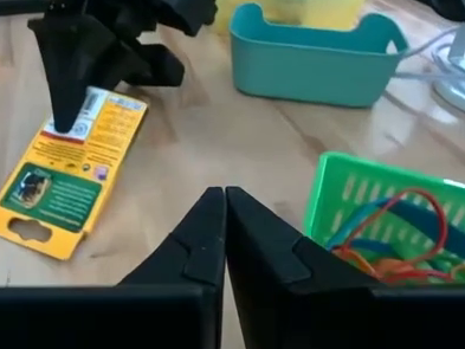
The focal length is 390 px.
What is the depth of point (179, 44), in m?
0.461
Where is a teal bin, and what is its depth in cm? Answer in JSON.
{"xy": [298, 63], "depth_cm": 33.1}
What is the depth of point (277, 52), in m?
0.328
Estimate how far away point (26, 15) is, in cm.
52.4
